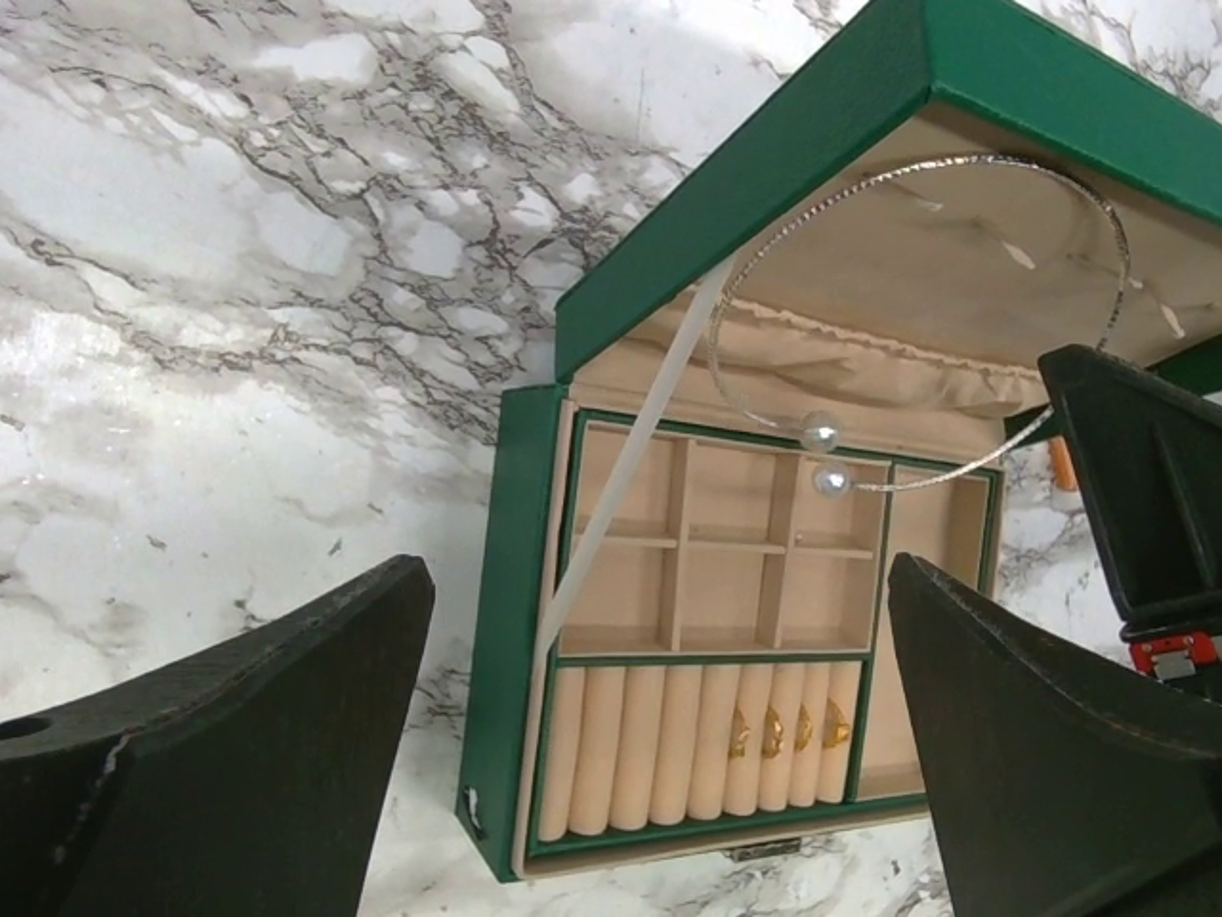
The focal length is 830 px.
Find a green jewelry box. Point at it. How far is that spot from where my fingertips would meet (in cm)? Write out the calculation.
Where the fingertips would meet: pixel (657, 573), depth ≈ 14.9 cm
Green jewelry box: pixel (703, 730), depth ≈ 31.9 cm
Ahead = object depth − fingertip depth = 31.9 − 14.9 = 17.0 cm
Right of the fingertips ≈ 1.0 cm
Down from the fingertips ≈ 8.3 cm
Total distance = √(ahead² + right² + down²) = √(17.0² + 1.0² + 8.3²) = 18.9 cm
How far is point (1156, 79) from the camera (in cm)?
54.1
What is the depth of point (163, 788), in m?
0.072
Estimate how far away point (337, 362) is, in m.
0.298
